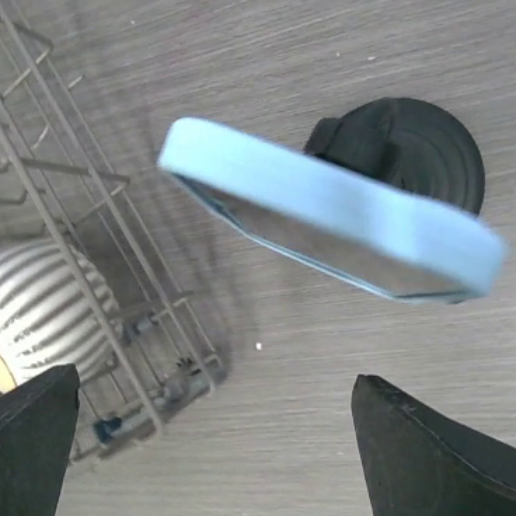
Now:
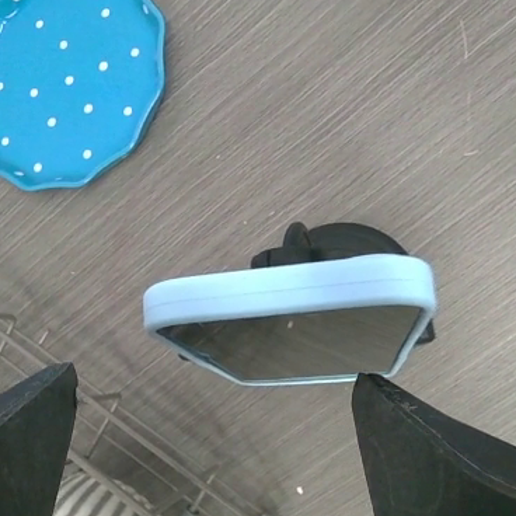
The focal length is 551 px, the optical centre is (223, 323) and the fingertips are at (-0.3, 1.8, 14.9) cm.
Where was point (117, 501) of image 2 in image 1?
[77, 288]
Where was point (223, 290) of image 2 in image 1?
[259, 165]
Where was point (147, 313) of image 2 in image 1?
[169, 148]
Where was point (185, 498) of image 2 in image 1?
[150, 306]
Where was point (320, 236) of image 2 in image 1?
[407, 112]
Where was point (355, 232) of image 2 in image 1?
[446, 125]
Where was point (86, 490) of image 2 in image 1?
[52, 263]
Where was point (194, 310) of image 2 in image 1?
[218, 174]
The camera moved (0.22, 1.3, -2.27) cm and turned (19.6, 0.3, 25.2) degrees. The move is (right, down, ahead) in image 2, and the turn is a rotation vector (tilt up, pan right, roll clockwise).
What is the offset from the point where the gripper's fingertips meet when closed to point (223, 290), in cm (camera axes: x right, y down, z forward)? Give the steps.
Same point in image 1: (259, 165)
Lens distortion: small
With the camera's turn undone = (259, 165) rotated by (-19.6, -0.3, -25.2) degrees = (227, 352)
Disparity in y = 352 − 290 = 62 px
Pixels from centre = 352 − 323 = 29 px
Depth = (focal length × move down − pixels from centre × move ahead) ÷ disparity = (551 × 1.3 − 29 × (-2.27)) ÷ 62 = (716.3 − (-65.83)) ÷ 62 = 782.13 ÷ 62 = 12.6 cm
Right of the camera = (x − centre x) × depth ÷ focal length = (223 − 223) × 12.6 ÷ 551 = 0.0 cm
Down from the camera = (y − centre y) × depth ÷ focal length = (290 − 323) × 12.6 ÷ 551 = -0.8 cm
Offset = (right, down, depth) − fingertips = (0.0, -0.8, 12.6) − (-0.3, 1.8, 14.9) = (0.3, -2.6, -2.3) cm
Would the fingertips close on that exact spot? no
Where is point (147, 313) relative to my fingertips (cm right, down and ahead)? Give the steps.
Same point in image 1: (169, 148)
Lens distortion: small
With the camera's turn undone = (169, 148) rotated by (-19.6, -0.3, -25.2) degrees = (142, 375)
Disparity in y = 375 − 313 = 62 px
Pixels from centre = 375 − 323 = 52 px
Depth = (focal length × move down − pixels from centre × move ahead) ÷ disparity = (551 × 1.3 − 52 × (-2.27)) ÷ 62 = (716.3 − (-118.04)) ÷ 62 = 834.34 ÷ 62 = 13.5 cm
Right of the camera = (x − centre x) × depth ÷ focal length = (147 − 223) × 13.5 ÷ 551 = -1.9 cm
Down from the camera = (y − centre y) × depth ÷ focal length = (313 − 323) × 13.5 ÷ 551 = -0.2 cm
Offset = (right, down, depth) − fingertips = (-1.9, -0.2, 13.5) − (-0.3, 1.8, 14.9) = (-1.6, -2.0, -1.4) cm
Would the fingertips close on that exact spot? no
